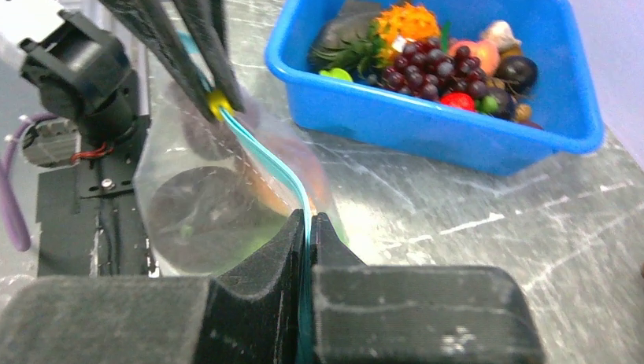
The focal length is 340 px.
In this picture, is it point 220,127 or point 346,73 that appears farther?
point 346,73

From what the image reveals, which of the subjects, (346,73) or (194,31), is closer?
(194,31)

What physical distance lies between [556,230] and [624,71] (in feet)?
0.986

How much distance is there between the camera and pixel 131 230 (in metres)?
0.389

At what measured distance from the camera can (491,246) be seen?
43.4 cm

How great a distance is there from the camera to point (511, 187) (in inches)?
18.89

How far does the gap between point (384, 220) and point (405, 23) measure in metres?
0.272

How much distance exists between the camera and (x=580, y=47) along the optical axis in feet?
1.460

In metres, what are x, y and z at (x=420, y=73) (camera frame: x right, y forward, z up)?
(0.127, 0.437, 0.140)

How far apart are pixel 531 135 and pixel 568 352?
0.819ft

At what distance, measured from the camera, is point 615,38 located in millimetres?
534

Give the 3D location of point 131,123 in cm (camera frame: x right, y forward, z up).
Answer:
(-24.2, 43.3, 7.5)

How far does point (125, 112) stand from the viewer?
41.5cm

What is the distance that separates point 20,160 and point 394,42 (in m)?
0.500

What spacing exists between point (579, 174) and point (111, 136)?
65.4cm

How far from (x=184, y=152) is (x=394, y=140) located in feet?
1.055

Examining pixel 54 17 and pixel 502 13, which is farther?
pixel 502 13

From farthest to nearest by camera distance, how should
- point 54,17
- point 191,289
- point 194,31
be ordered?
point 54,17 > point 194,31 > point 191,289

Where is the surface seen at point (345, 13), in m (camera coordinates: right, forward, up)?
(0.036, 0.530, 0.264)

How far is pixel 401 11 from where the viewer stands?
47.5 centimetres

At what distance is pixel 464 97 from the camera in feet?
1.390

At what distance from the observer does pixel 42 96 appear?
13.23 inches

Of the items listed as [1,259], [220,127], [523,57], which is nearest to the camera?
[220,127]
